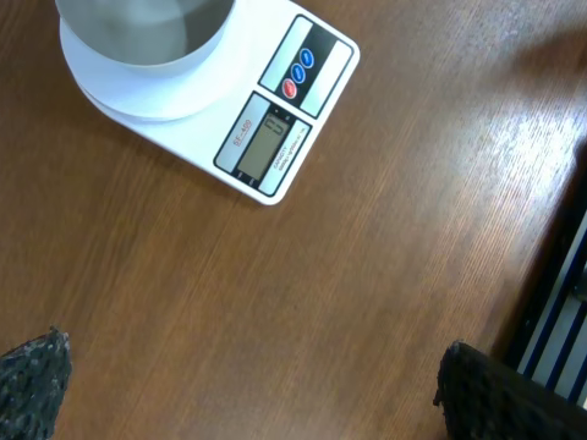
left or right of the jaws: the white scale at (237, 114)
left
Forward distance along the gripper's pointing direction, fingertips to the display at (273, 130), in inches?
9.7
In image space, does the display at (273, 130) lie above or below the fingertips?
above
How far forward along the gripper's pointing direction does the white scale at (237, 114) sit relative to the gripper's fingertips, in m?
0.247
